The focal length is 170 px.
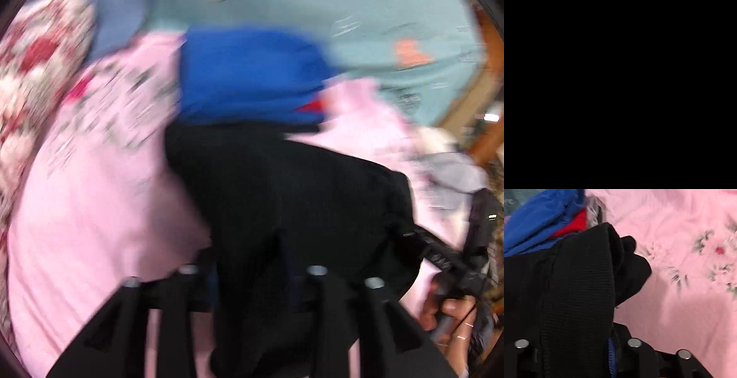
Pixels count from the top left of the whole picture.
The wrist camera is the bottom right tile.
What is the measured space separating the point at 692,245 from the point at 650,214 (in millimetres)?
114

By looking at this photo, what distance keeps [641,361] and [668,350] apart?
13.4 centimetres

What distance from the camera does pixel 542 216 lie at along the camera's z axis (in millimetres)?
267

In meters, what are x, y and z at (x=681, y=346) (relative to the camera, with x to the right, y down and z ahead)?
(0.079, 0.078, 0.192)

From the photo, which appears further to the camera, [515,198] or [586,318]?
[515,198]

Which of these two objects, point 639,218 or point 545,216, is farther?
point 639,218

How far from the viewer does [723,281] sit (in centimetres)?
23.1

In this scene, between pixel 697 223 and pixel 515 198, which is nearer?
pixel 697 223

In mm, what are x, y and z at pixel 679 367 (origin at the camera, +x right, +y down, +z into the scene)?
(32, 43, 76)

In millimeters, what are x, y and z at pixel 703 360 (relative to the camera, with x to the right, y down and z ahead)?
(107, 93, 173)

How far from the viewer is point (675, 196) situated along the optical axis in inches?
12.71

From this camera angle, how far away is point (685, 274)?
25.3 cm

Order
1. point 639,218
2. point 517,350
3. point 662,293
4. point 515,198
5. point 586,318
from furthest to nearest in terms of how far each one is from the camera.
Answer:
point 515,198, point 639,218, point 662,293, point 586,318, point 517,350

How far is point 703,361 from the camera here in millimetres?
173

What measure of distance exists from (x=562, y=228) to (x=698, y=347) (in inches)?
10.99

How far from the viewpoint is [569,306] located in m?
0.096

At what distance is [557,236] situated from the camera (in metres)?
0.276

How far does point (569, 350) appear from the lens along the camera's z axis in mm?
85

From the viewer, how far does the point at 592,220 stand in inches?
11.85

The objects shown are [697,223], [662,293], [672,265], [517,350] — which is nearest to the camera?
[517,350]

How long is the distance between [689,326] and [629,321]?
0.082 m

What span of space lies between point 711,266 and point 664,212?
15.0 cm
